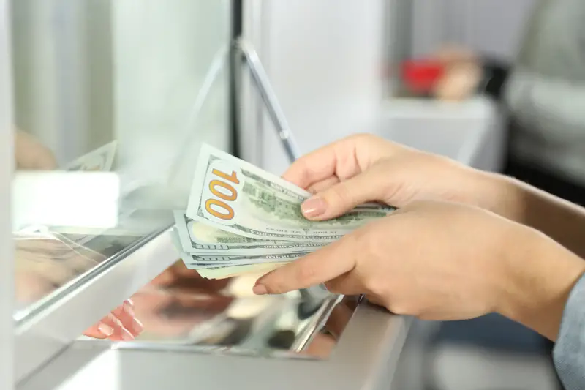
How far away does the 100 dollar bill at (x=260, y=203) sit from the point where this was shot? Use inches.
32.7 in

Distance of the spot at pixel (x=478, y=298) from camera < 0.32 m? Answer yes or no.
no

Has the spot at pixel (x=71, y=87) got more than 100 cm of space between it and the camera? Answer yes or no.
no

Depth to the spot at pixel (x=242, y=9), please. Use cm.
102.1 cm

